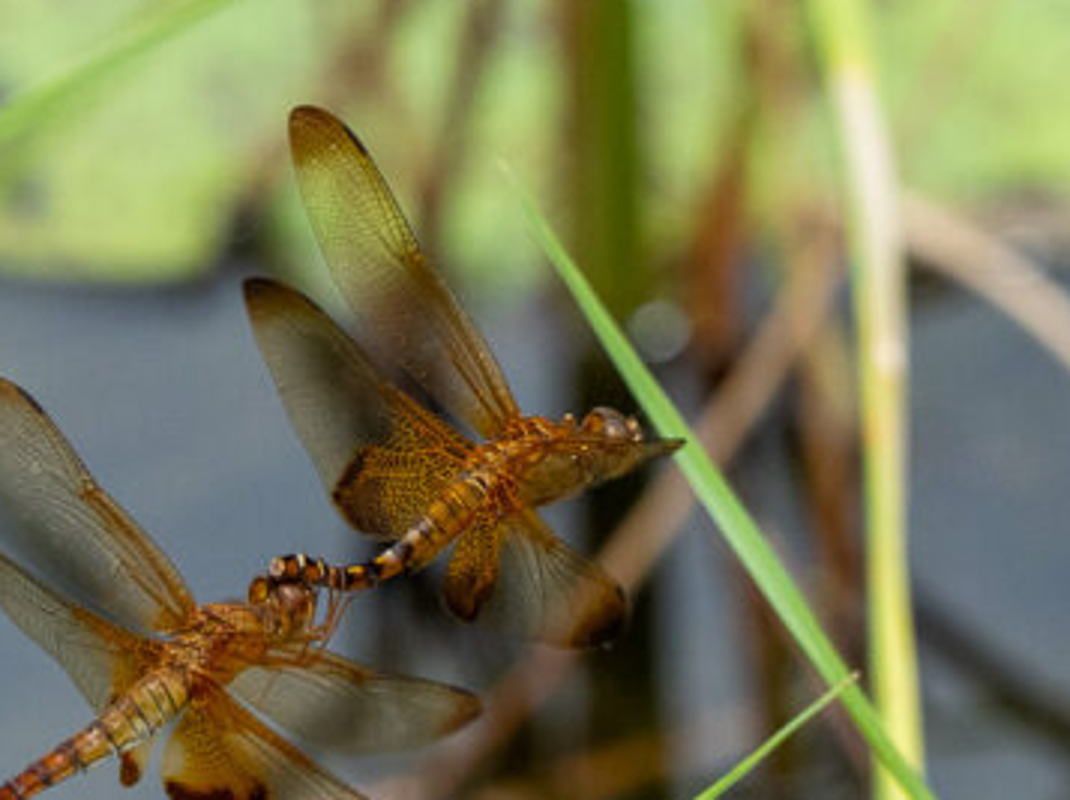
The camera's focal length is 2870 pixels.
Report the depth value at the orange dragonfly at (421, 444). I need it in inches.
10.0 inches
